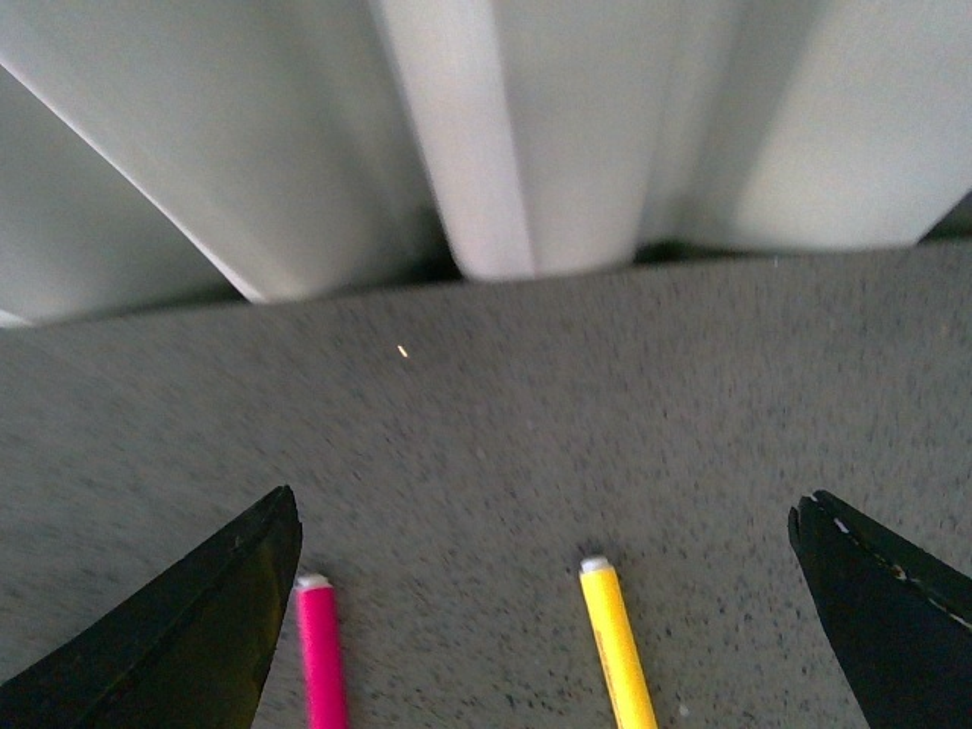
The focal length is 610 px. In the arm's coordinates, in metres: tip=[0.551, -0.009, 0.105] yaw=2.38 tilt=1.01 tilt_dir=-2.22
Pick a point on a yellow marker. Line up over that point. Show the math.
Yellow marker: pixel (614, 647)
Spot straight below the gripper: (574, 618)
Error right in the picture ≈ 0.016 m
Error up in the picture ≈ -0.012 m
Picture right, in the arm's axes = (cos(yaw), sin(yaw)) = (cos(2.38), sin(2.38)) = (-0.724, 0.690)
Picture up, in the arm's axes = (-sin(yaw), cos(yaw)) = (-0.690, -0.724)
Move = error right · picture right + error up · picture up = 0.016 · (-0.724, 0.690) + (-0.012) · (-0.690, -0.724) = (-0.003, 0.020) m
New position = tip + move = (0.551, -0.009) + (-0.003, 0.020) = (0.548, 0.011) m
Length of the move = √((-0.003)² + 0.020²) = 0.02022 m
Lined up already (within 0.02 m)? 0.02022 ≥ 0.02, so no
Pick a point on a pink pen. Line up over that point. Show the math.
Pink pen: pixel (322, 653)
Spot straight below the gripper: (574, 618)
Error right in the picture ≈ -0.111 m
Error up in the picture ≈ -0.015 m
Picture right, in the arm's axes = (cos(yaw), sin(yaw)) = (cos(2.38), sin(2.38)) = (-0.724, 0.690)
Picture up, in the arm's axes = (-sin(yaw), cos(yaw)) = (-0.690, -0.724)
Move = error right · picture right + error up · picture up = -0.111 · (-0.724, 0.690) + (-0.015) · (-0.690, -0.724) = (0.091, -0.066) m
New position = tip + move = (0.551, -0.009) + (0.091, -0.066) = (0.642, -0.075) m
Length of the move = √(0.091² + (-0.066)²) = 0.112 m
Lined up already (within 0.02 m)? 0.112 ≥ 0.02, so no
